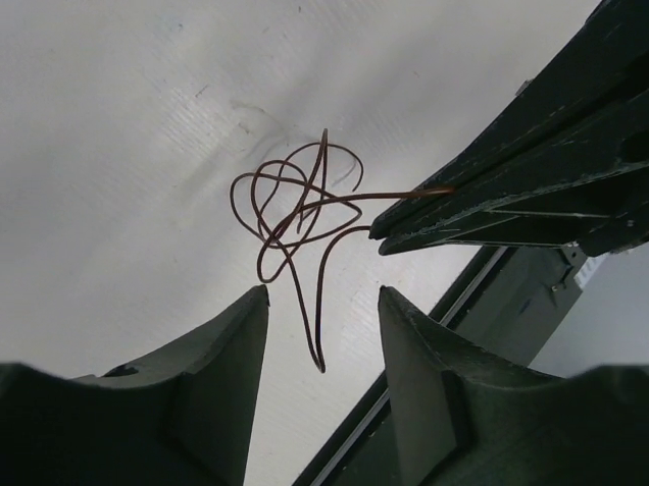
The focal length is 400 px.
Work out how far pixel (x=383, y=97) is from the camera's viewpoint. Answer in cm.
30.1 cm
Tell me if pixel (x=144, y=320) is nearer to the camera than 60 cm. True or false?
True
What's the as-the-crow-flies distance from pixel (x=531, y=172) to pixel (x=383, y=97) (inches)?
8.0 in
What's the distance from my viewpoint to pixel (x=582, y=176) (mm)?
112 mm
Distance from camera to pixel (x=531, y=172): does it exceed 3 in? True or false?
True
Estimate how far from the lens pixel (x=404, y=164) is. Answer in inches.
12.7 in
